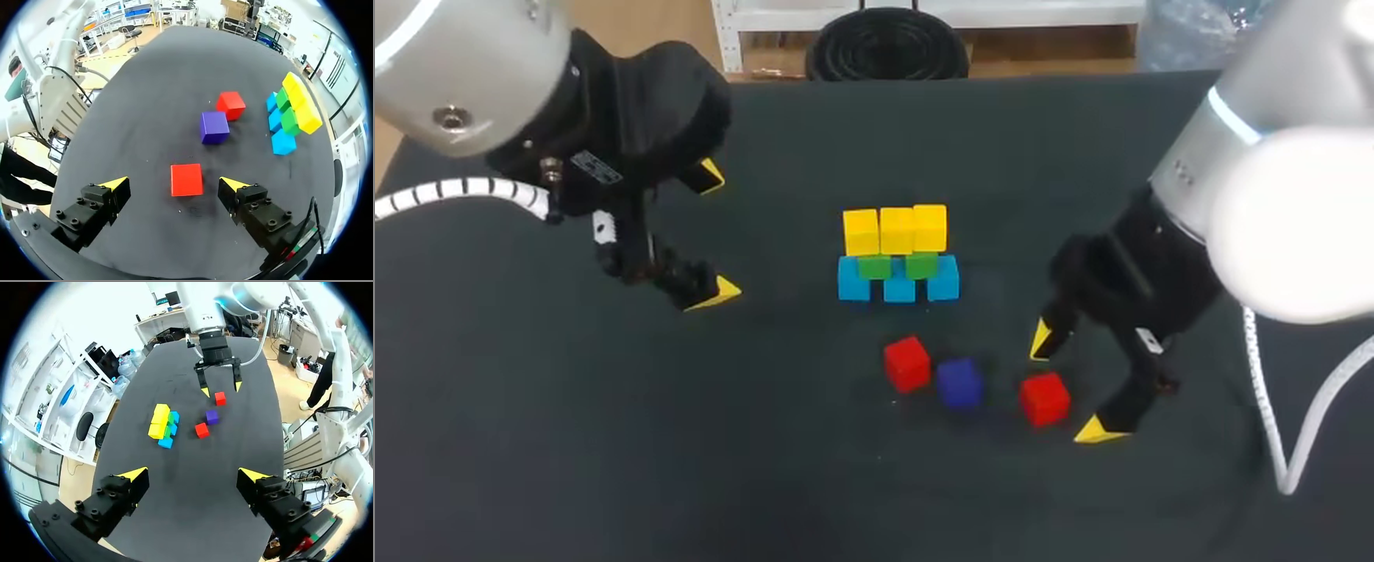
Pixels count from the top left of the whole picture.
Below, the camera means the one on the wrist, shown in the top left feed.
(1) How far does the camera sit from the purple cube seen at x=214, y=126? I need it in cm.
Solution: approximately 13.4 cm
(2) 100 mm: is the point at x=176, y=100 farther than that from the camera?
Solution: yes
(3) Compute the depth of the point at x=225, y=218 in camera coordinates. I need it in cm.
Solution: approximately 11.4 cm
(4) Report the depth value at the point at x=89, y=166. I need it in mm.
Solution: approximately 141 mm
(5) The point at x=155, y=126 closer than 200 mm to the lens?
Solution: yes
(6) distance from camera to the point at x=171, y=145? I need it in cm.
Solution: approximately 15.7 cm
